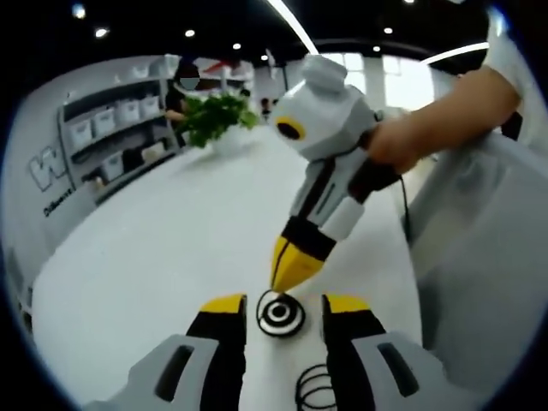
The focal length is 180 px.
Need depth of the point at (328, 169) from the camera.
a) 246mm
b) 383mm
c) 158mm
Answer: c
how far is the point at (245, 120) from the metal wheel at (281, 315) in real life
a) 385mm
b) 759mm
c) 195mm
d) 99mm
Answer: b
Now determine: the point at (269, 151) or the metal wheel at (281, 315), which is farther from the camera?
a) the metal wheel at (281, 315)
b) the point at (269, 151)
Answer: b
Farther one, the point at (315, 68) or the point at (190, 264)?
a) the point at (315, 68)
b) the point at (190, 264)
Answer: b
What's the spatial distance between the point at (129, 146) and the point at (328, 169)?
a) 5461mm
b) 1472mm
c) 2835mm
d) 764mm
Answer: c
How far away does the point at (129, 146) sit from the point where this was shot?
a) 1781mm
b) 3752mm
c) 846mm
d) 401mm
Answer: a
